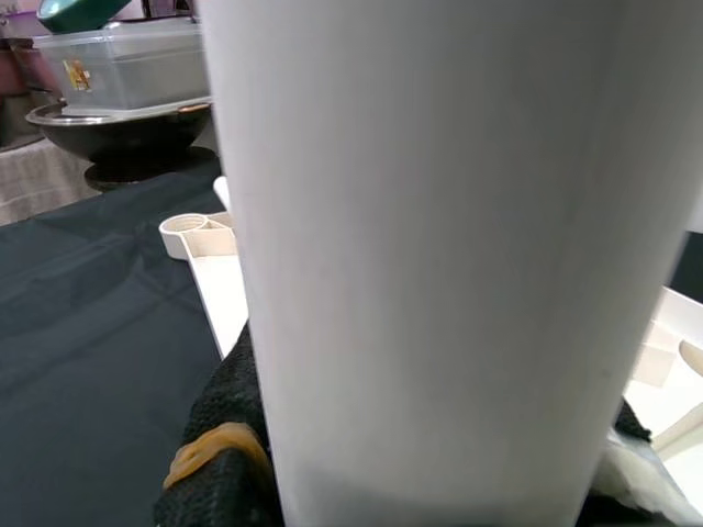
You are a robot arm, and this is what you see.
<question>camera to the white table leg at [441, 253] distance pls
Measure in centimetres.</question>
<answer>That's 5 centimetres.</answer>
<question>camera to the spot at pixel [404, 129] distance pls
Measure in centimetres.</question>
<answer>That's 4 centimetres.</answer>
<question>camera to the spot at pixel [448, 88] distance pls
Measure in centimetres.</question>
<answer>That's 4 centimetres.</answer>
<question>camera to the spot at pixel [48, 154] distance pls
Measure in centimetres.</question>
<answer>That's 100 centimetres.</answer>
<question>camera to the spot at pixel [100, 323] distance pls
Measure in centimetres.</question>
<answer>That's 38 centimetres.</answer>
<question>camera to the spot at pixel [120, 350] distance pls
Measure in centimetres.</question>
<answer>That's 35 centimetres.</answer>
